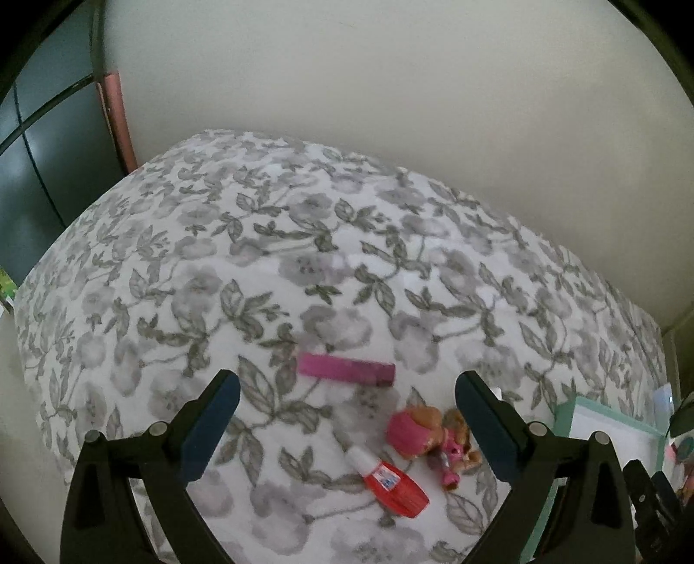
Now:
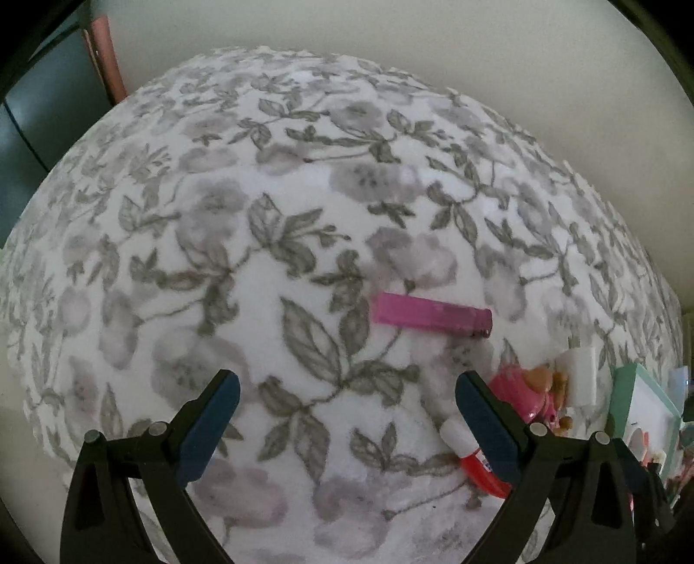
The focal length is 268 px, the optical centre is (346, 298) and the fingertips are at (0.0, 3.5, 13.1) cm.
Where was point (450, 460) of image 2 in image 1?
[359, 480]
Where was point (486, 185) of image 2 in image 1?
[410, 260]
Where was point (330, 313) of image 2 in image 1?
[270, 366]
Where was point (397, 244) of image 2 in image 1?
[323, 317]
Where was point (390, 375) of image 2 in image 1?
[309, 411]
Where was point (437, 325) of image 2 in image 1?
[346, 377]
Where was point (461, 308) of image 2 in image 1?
[367, 364]
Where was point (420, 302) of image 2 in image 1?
[334, 360]
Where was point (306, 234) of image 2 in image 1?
[258, 311]
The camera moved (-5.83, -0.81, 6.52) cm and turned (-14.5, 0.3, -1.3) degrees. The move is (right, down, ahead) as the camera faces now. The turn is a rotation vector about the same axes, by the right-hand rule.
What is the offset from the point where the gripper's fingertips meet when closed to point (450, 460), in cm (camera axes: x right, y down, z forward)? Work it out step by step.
In image 1: (359, 480)
Lens distortion: too large to triangulate
Depth: about 13.6 cm
Right of the camera: about 6.6 cm
Down from the camera: about 10.1 cm
Offset = (right, down, depth) - fingertips = (6.6, 10.1, 13.6) - (0.0, 3.5, 13.1) = (6.6, 6.6, 0.5) cm
Would the fingertips close on that exact spot? no
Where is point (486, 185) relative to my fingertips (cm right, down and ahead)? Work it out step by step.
In image 1: (410, 260)
Lens distortion: too large to triangulate
Depth: about 21.5 cm
Right of the camera: about 13.6 cm
Down from the camera: about -10.9 cm
Offset = (right, down, depth) - fingertips = (13.6, -10.9, 21.5) - (0.0, 3.5, 13.1) = (13.6, -14.4, 8.4) cm
Would the fingertips close on that exact spot? no
